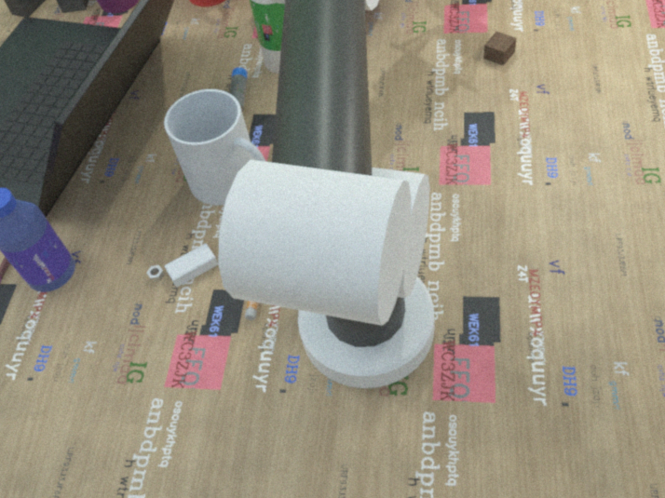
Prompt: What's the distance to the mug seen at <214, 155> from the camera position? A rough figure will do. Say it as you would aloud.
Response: Eighty-five centimetres.

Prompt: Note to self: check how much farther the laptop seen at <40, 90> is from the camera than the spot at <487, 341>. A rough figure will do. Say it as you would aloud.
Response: Twenty-nine centimetres.

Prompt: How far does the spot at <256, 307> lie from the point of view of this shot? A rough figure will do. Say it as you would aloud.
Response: Eighty-two centimetres.

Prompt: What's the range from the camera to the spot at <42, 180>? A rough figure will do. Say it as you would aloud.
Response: Ninety-six centimetres.

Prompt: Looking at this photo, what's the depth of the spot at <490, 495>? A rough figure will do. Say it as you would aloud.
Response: Sixty-eight centimetres.

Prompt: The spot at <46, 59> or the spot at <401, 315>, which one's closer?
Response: The spot at <401, 315>.

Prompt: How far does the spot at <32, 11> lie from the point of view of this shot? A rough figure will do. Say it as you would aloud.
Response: One hundred twenty centimetres.

